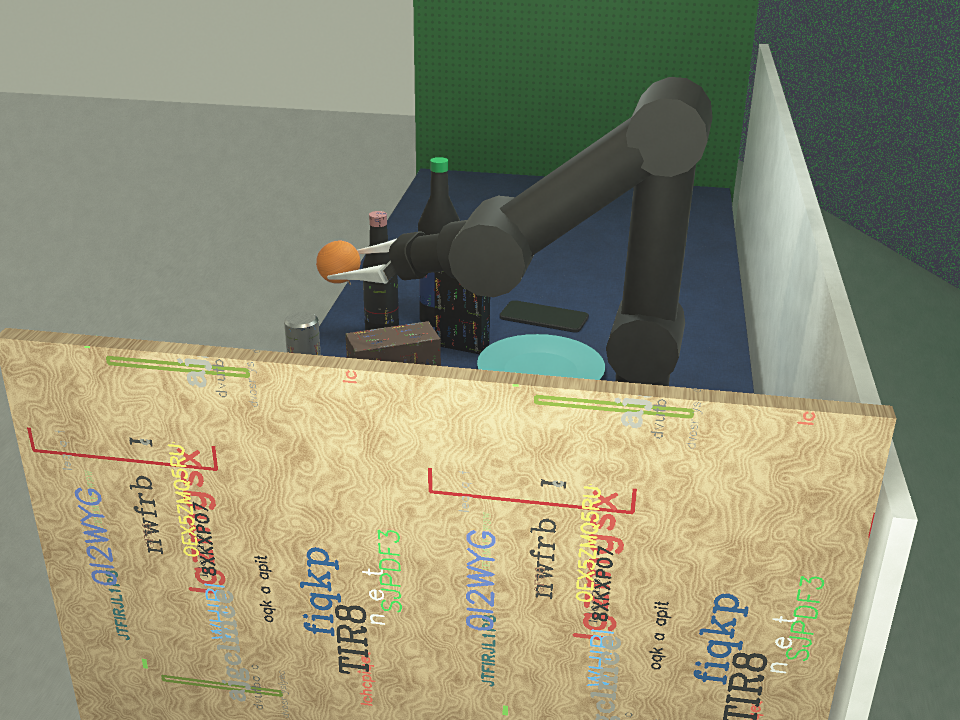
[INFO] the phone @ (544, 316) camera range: 6.6 feet
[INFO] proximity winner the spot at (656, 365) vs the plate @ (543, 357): the spot at (656, 365)
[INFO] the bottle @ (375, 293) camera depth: 6.1 feet
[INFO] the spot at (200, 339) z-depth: 12.6 feet
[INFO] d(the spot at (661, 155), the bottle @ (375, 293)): 2.2 feet
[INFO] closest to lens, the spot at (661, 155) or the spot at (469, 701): the spot at (469, 701)
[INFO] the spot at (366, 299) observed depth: 6.2 feet
